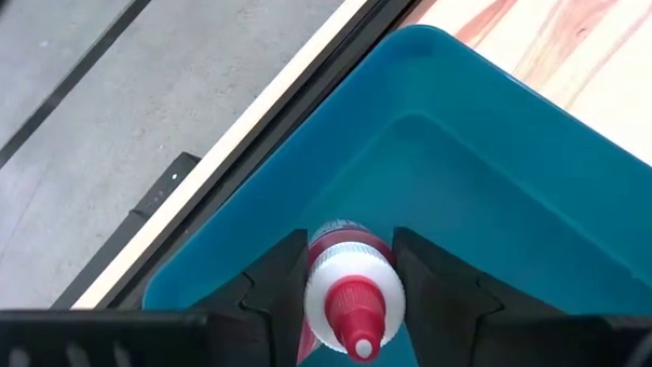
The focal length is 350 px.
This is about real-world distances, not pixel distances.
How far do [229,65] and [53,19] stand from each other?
97.5 centimetres

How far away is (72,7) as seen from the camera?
1544mm

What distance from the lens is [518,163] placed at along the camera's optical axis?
17.4 centimetres

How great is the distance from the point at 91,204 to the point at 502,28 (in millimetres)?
1456

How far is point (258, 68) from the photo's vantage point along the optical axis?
4.069 ft

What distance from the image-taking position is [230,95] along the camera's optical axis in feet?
4.08

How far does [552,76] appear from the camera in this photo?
0.664 feet

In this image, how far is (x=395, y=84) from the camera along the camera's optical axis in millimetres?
184

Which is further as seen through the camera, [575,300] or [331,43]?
[331,43]

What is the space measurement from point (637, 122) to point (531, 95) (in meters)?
0.10

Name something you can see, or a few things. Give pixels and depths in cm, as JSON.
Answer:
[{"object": "bottle", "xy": [345, 284], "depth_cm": 8.6}]

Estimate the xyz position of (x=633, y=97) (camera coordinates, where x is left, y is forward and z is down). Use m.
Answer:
(-0.167, 0.190, -0.047)

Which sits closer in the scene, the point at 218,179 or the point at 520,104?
the point at 520,104

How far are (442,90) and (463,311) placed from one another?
140 millimetres

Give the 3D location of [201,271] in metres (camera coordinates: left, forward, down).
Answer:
(0.061, 0.168, 0.043)

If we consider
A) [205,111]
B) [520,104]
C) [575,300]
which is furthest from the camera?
[205,111]

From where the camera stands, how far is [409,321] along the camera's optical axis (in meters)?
0.09

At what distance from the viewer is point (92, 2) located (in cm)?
152.2
